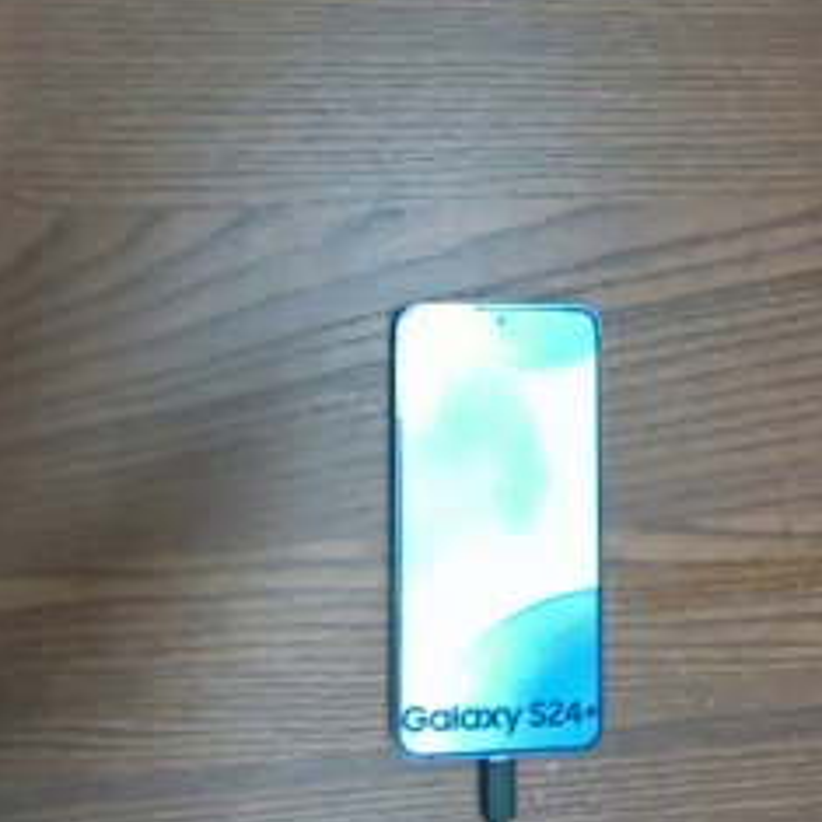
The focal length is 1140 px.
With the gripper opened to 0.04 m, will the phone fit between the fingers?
No.
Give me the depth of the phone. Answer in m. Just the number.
0.407
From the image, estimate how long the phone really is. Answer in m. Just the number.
0.157
